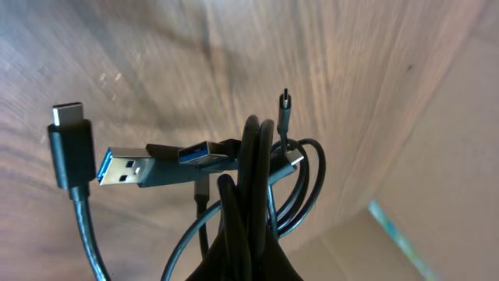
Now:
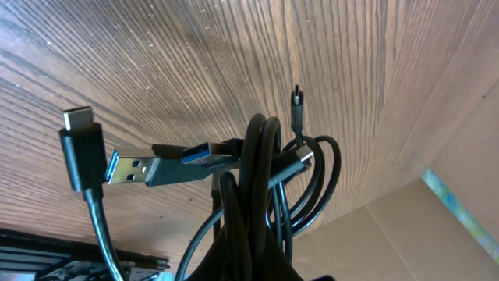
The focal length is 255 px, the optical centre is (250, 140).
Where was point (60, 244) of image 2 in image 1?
out of view
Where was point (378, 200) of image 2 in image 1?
[331, 230]
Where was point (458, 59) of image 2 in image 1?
[377, 121]
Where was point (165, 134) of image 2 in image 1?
[133, 193]
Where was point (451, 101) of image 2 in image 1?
[378, 149]
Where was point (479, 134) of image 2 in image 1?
[405, 173]
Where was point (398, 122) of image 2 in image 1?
[337, 167]
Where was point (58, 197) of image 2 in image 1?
[23, 254]
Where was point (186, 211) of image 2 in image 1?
[149, 255]
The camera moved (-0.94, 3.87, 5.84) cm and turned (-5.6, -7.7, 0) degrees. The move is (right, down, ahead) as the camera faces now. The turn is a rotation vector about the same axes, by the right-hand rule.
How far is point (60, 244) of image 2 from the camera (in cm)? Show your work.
In image 1: out of view, so can't triangulate
Depth by eye: about 33.7 cm
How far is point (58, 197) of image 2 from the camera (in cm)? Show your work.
In image 1: (23, 254)
Lens distortion: small
Without the rotation = (23, 254) rotated by (5.6, 7.7, 0) degrees = (85, 216)
Disparity in x = 85 - 58 = 27 px
Pixels from centre = 85 - 250 = -165 px
Depth = (focal length * move right - pixels from centre * move ahead) / disparity = (255 * (-0.94) - (-165) * 5.84) / 27 = (-239.7 - (-963.6)) / 27 = 723.9 / 27 = 26.8 cm
